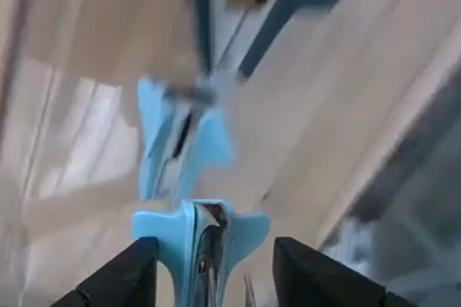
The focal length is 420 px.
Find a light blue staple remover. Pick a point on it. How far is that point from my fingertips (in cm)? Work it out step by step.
Where the fingertips would meet: at (213, 259), depth ≈ 11.0 cm
Light blue staple remover: at (188, 144), depth ≈ 14.9 cm
Forward = object depth - fingertip depth = 14.9 - 11.0 = 3.9 cm
Right of the fingertips ≈ -0.5 cm
Down from the fingertips ≈ -3.4 cm
Straight-line distance = sqrt(forward^2 + right^2 + down^2) = sqrt(3.9^2 + (-0.5)^2 + (-3.4)^2) = 5.2 cm
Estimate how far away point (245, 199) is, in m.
0.201
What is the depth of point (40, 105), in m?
0.160
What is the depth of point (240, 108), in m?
0.175
